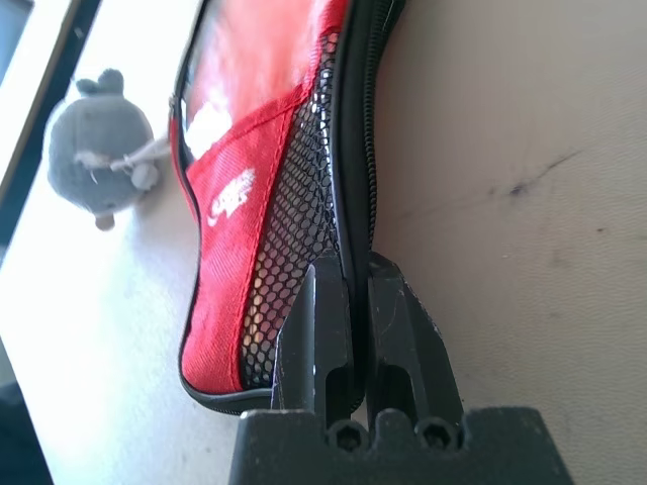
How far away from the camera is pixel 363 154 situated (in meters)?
0.12

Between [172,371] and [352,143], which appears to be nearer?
[352,143]

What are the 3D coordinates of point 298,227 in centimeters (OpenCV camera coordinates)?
(-0.6, -0.5, 12.8)

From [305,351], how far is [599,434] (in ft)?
0.22

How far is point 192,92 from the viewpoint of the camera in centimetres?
22.8

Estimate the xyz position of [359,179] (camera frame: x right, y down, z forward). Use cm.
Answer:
(1.2, -1.8, 11.2)

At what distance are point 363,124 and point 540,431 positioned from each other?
0.291ft

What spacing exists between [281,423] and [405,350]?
0.111ft

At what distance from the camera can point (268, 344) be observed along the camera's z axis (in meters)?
0.12

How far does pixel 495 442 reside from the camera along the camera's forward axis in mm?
57

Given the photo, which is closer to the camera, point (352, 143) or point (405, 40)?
point (352, 143)

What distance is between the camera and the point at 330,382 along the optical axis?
0.259ft

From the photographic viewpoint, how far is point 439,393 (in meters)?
0.07

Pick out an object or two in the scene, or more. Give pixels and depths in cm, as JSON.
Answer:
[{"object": "small grey fluffy ball", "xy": [99, 167], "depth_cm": 25.4}]

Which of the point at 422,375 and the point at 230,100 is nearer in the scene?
the point at 422,375

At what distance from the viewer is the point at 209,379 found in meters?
0.14

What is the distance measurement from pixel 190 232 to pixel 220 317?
4.73 inches

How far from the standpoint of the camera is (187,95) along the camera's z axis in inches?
9.09
